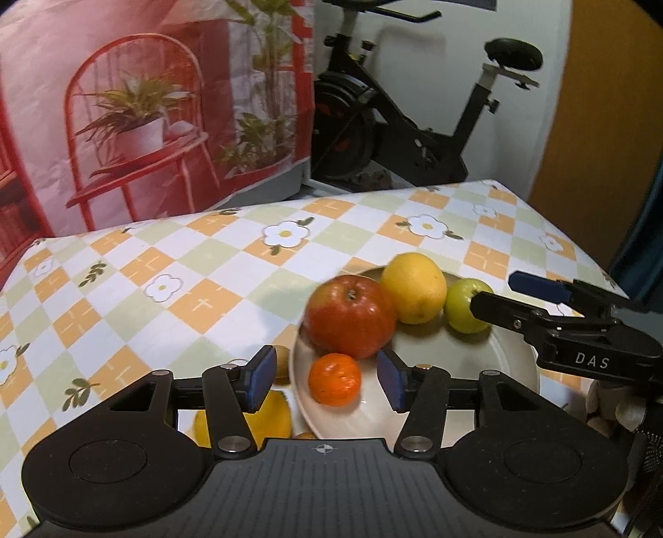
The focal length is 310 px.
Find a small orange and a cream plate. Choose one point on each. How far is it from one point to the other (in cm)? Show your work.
Small orange: at (335, 379), depth: about 19.4 cm
Cream plate: at (514, 364), depth: about 21.3 cm
Difference across the image: about 14.9 cm
Depth difference = 21.3 - 19.4 = 1.9 cm
Distance = sqrt(difference across the image^2 + depth difference^2) = sqrt(14.9^2 + 1.9^2) = 15.0 cm
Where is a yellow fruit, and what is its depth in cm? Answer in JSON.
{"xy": [269, 418], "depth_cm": 16.3}
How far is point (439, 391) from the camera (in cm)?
8.5
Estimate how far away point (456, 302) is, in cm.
23.4
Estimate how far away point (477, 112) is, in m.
0.846
